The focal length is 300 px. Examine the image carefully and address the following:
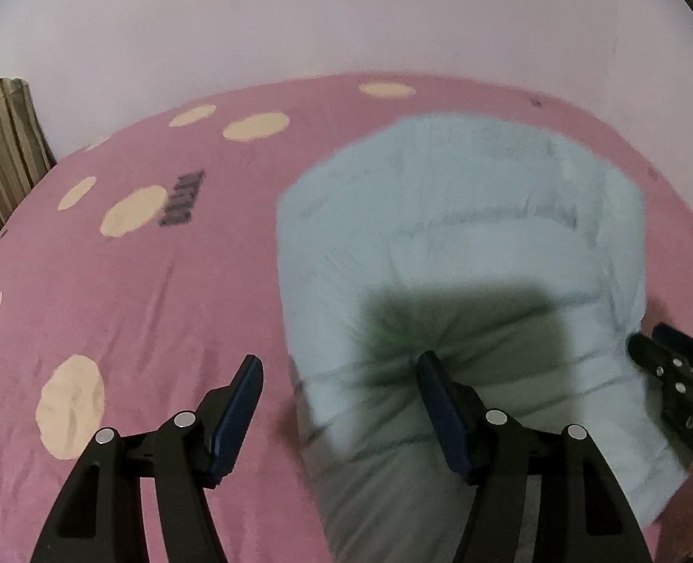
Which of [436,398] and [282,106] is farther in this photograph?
[282,106]

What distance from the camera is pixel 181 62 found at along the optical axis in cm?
45.9

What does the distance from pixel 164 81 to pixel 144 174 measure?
386 mm

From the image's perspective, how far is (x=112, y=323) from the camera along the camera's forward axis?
18.4cm

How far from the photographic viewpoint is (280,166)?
11.70 inches

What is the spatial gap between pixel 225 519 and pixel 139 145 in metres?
0.567

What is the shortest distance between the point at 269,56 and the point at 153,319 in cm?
59.1

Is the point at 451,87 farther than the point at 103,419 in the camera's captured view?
Yes

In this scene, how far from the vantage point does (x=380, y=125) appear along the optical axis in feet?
1.140

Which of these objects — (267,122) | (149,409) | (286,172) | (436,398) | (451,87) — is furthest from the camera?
(451,87)

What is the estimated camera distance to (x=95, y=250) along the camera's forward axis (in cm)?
24.0

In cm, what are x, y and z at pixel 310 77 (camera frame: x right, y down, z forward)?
(-7.5, -44.2, 53.9)

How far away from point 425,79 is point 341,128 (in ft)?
1.078

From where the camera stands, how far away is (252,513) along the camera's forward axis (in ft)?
0.363

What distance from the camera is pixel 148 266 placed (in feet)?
0.720

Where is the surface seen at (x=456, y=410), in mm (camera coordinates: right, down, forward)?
(32, 38, 79)

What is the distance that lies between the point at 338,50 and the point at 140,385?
66.0cm

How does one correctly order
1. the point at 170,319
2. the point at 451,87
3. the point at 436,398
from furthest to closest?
1. the point at 451,87
2. the point at 170,319
3. the point at 436,398

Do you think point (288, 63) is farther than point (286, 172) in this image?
Yes

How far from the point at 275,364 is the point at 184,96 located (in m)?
0.691

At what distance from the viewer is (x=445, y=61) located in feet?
1.678

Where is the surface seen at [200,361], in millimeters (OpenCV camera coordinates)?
(-91, 50, 167)

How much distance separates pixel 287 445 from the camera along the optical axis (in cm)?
13.6
